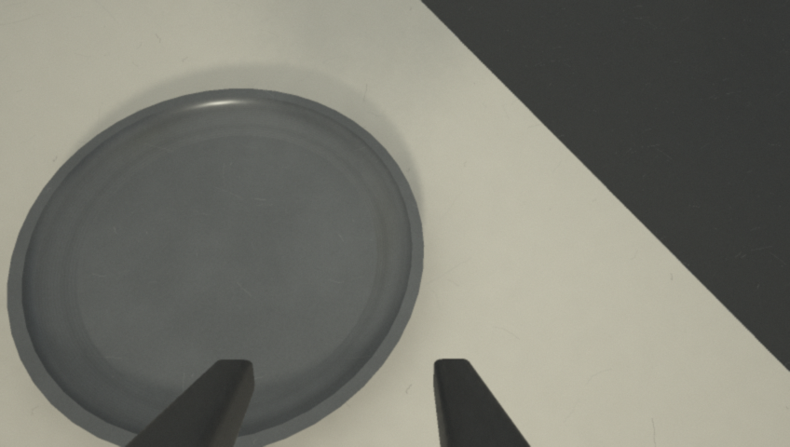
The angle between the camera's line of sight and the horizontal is 62°.
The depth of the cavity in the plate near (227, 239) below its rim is 1.1 cm.
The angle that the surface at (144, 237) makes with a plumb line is 90°.
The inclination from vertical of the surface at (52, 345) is 50°.
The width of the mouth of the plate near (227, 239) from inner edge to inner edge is 14.2 cm.
